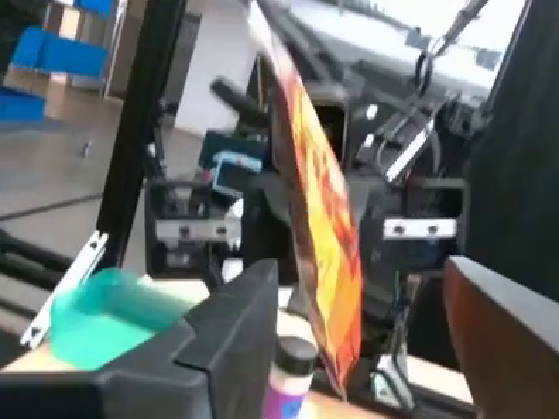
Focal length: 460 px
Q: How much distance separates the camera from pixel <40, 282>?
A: 0.656 metres
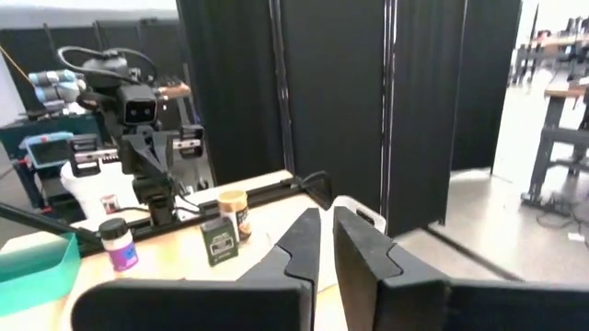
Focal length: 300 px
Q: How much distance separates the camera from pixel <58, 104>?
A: 2.334 metres
